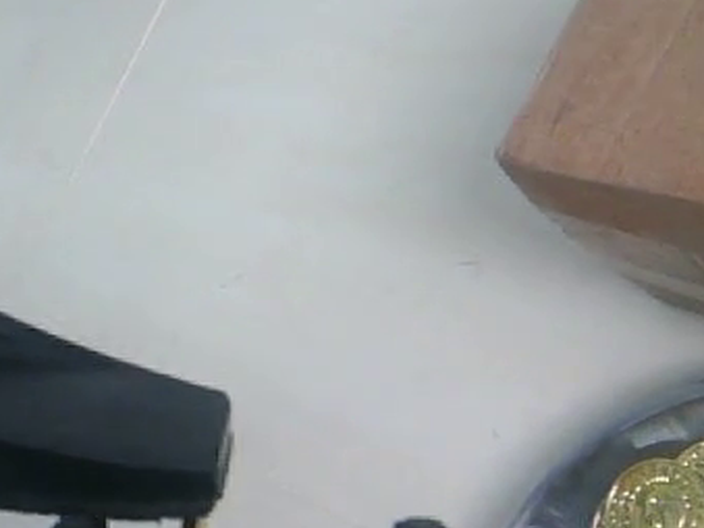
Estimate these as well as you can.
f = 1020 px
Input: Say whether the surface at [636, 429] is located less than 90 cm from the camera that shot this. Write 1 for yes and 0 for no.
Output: 1
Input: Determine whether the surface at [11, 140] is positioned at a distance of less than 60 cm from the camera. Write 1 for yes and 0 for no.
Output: 0
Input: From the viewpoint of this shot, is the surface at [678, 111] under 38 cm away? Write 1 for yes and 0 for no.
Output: 1
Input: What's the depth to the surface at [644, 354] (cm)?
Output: about 38.0 cm
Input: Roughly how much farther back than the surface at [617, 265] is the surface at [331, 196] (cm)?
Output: about 20.5 cm
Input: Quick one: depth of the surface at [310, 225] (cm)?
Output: about 55.0 cm
